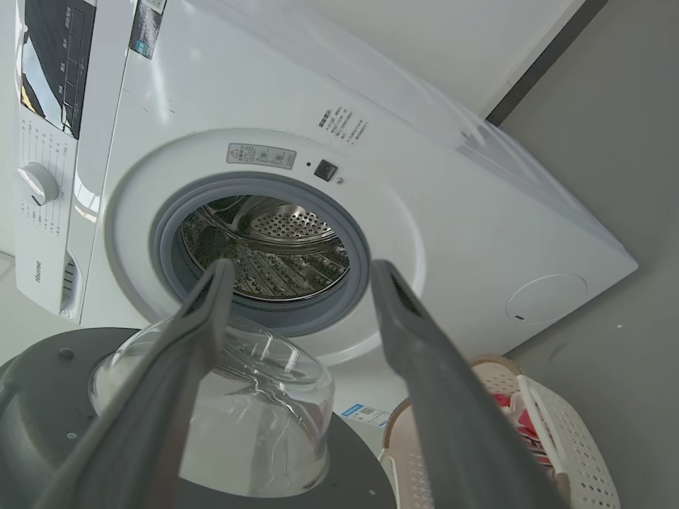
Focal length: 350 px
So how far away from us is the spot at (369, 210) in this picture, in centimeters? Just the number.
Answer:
47
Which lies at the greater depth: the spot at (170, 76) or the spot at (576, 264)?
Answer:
spot at (576, 264)
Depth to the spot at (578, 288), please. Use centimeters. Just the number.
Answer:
55
